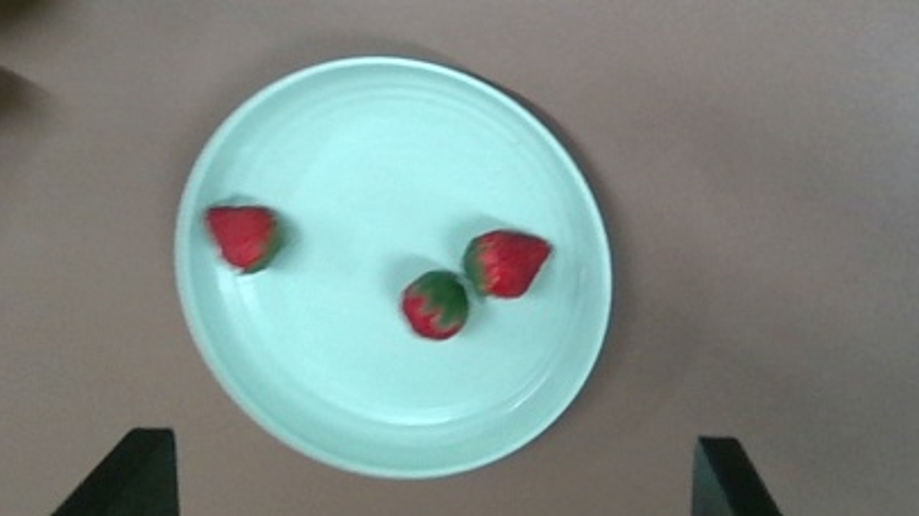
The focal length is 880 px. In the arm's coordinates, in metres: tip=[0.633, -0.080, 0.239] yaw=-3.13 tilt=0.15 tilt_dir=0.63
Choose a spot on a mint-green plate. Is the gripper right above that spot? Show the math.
Mint-green plate: at (329, 403)
Where the gripper would land: (535, 199)
Gap right in the image ≈ -0.102 m
Gap up in the image ≈ -0.104 m
Image right, in the arm's axes = (cos(yaw), sin(yaw)) = (cos(-3.13), sin(-3.13)) = (-1.000, -0.012)
Image up, in the arm's axes = (-sin(yaw), cos(yaw)) = (0.012, -1.000)
Move = gap right × image right + gap up × image up = -0.102 × (-1.000, -0.012) + (-0.104) × (0.012, -1.000) = (0.101, 0.105) m
Target = tip + move = (0.633, -0.080) + (0.101, 0.105) = (0.734, 0.025) m
Length of the move = √(0.101² + 0.105²) = 0.146 m
Lined up (within 0.02 m)? 0.146 ≥ 0.02, so no
